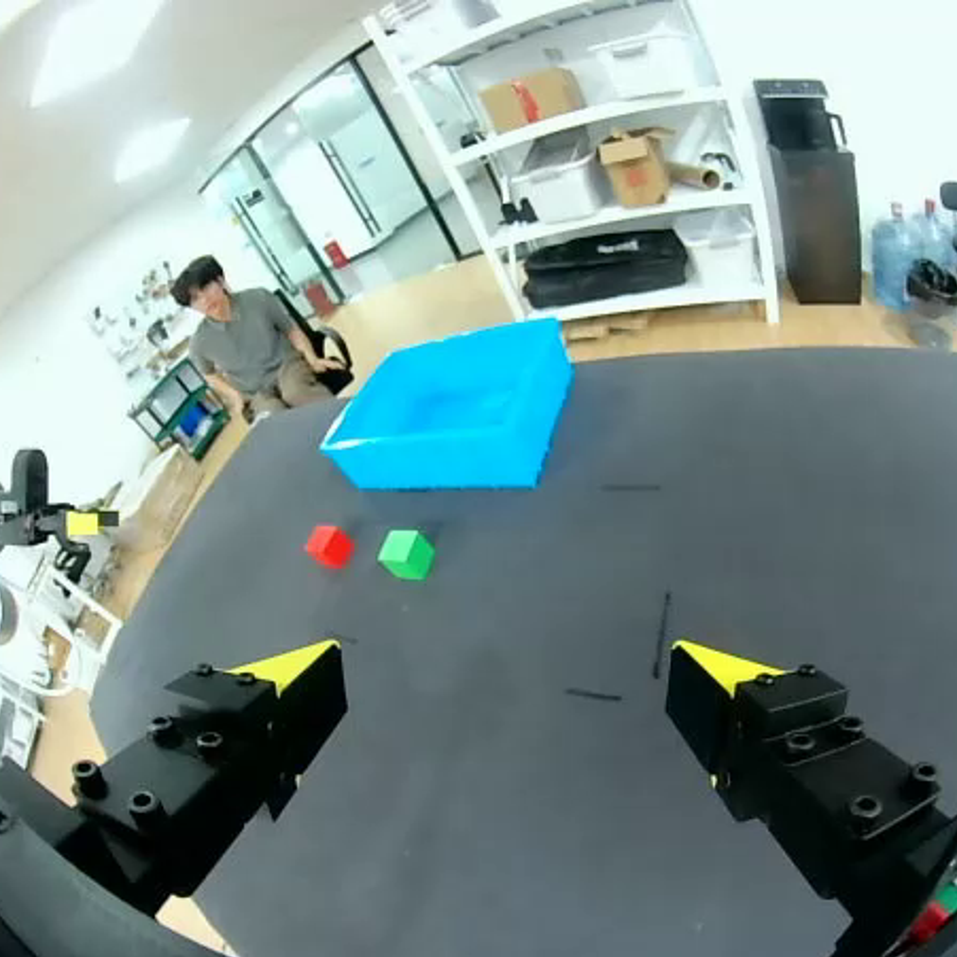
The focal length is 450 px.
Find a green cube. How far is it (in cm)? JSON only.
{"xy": [406, 552], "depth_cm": 35.1}
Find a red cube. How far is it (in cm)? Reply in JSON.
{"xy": [329, 546], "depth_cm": 40.4}
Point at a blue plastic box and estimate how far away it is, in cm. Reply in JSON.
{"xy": [457, 412], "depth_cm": 50.2}
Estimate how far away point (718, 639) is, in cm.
24.4
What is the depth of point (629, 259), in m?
1.611
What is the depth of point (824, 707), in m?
0.063
